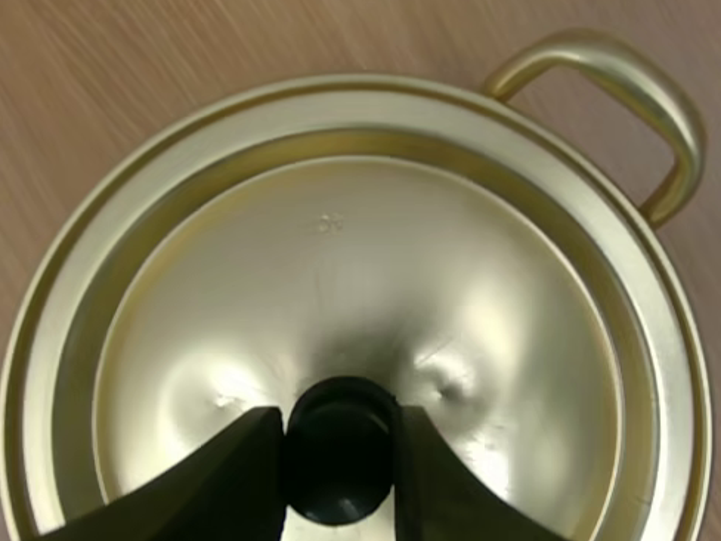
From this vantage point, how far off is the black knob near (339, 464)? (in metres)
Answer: 0.119 m
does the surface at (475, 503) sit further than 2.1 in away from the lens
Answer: Yep
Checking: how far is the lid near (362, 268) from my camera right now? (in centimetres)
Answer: 14.2 cm
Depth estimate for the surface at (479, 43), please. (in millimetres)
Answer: 205 mm
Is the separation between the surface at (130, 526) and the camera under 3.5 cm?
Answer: Nope
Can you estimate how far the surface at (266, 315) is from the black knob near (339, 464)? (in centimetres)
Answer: 4.3 cm
